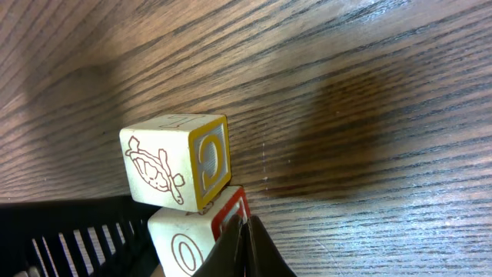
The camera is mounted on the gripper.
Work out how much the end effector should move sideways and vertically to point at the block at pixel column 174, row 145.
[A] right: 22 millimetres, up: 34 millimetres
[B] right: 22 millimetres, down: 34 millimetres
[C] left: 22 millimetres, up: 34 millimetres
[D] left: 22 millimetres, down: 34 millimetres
[C] left: 22 millimetres, up: 34 millimetres
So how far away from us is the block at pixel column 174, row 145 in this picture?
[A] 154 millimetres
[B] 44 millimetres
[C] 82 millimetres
[C] 82 millimetres
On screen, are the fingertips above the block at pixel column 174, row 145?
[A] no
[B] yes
[A] no
